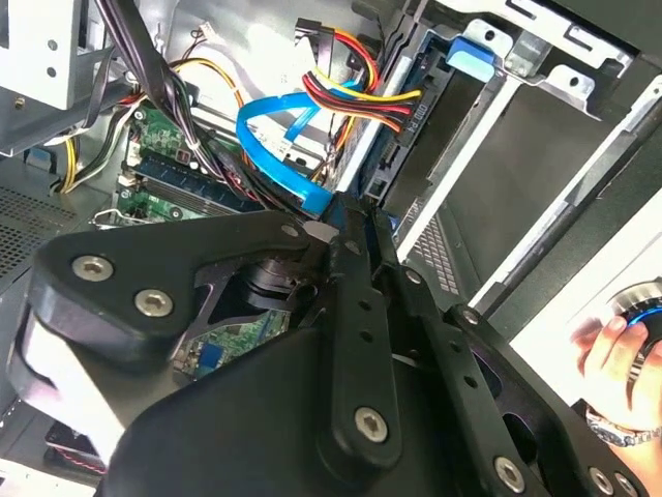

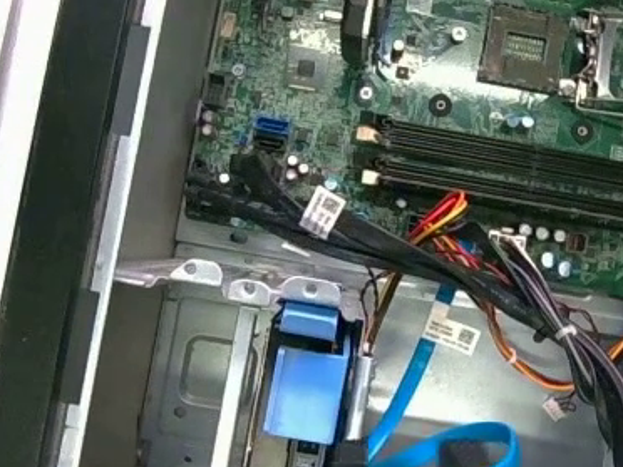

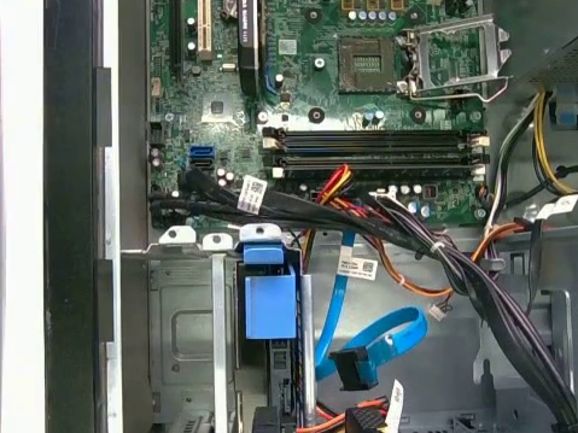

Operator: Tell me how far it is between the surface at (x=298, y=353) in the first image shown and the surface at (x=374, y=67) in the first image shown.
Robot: 17.0 cm
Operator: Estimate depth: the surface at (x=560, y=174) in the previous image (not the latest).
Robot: 32.9 cm
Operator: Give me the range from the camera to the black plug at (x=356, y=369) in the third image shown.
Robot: 21.7 cm
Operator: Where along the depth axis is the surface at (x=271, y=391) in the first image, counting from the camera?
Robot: 6.9 cm
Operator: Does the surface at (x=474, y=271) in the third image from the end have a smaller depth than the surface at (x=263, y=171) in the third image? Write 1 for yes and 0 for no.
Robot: 1
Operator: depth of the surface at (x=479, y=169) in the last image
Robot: 33.8 cm
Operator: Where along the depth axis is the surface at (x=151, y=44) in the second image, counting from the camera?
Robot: 19.3 cm
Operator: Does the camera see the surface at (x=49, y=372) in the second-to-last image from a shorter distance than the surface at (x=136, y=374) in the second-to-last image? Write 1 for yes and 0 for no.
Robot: 1
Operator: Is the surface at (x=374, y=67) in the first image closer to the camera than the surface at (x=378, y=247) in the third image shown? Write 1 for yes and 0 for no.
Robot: 1
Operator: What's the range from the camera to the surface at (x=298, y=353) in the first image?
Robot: 7.9 cm
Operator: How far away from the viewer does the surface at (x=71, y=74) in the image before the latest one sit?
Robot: 18.7 cm
